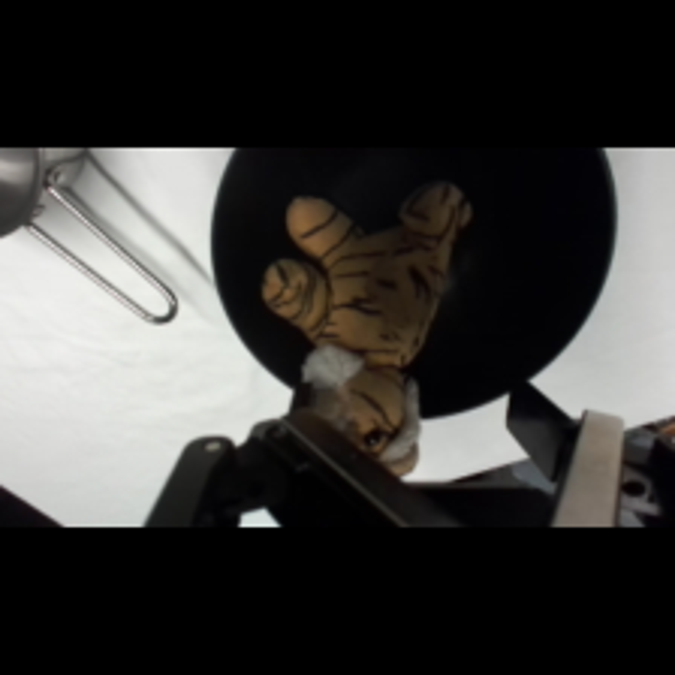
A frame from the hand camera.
How far is point 7,299 from the black bowl seen at 528,272?
Options: 0.237 meters | 0.355 meters | 0.158 meters | 0.533 meters
0.355 meters
How far is point 281,185 from point 82,408?
Options: 0.283 meters | 0.466 meters | 0.766 meters
0.283 meters
How far is point 70,173 from point 510,375?
Options: 0.151 meters | 0.268 meters | 0.085 meters | 0.478 meters
0.268 meters
How far is point 82,414 from point 239,296?
Options: 0.251 meters | 0.149 meters
0.251 meters
distance from camera to point 7,299?
Options: 0.102 meters | 0.166 meters | 0.270 meters | 0.439 meters
0.270 meters
Say the depth of point 70,173.
Options: 0.104 meters | 0.204 meters | 0.053 meters
0.204 meters
